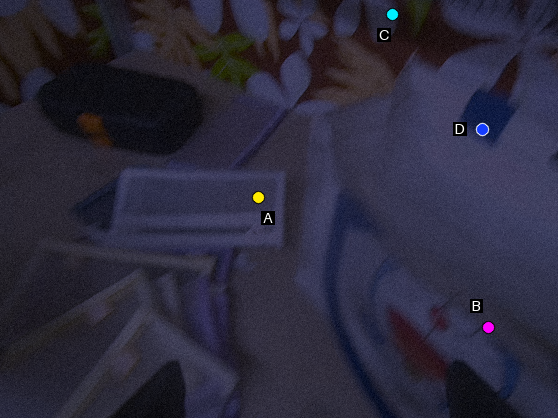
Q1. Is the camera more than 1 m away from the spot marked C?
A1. no

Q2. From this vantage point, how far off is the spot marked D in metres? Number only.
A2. 0.258

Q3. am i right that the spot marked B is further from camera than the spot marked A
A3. no

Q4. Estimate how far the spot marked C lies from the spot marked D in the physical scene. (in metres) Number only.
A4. 0.279

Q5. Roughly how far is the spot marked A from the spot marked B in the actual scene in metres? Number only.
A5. 0.323

